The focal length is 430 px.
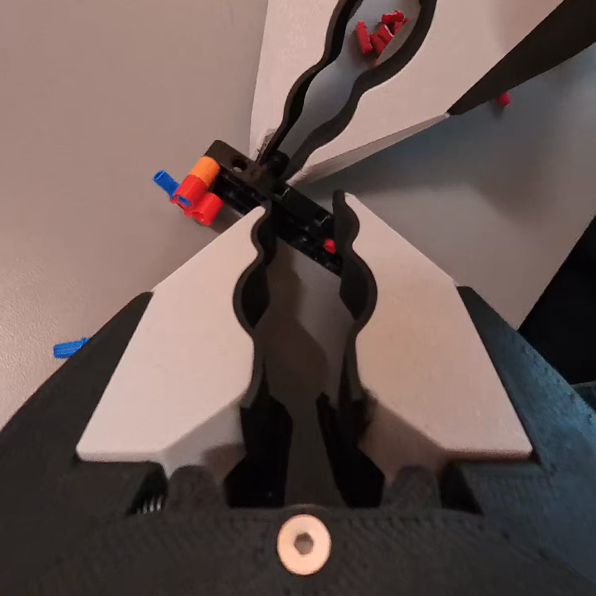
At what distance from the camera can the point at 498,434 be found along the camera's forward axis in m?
0.067

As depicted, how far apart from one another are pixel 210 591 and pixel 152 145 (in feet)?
0.463

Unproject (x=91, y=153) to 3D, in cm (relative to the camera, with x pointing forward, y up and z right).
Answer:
(14.5, 5.1, -7.2)

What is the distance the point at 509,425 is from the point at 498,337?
1.9cm

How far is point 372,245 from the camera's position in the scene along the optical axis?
0.107 m

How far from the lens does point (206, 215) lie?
13.4 centimetres

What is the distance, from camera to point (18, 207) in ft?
0.448

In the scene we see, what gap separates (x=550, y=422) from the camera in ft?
0.226

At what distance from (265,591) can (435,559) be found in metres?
0.019

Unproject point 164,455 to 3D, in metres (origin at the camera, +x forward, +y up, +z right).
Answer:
(0.066, -0.022, -0.019)

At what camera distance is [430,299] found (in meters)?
0.091

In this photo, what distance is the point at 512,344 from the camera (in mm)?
81

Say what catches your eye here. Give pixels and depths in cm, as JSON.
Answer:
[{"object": "long black lego beam", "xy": [302, 227], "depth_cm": 14.7}]

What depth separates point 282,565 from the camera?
2.05 inches
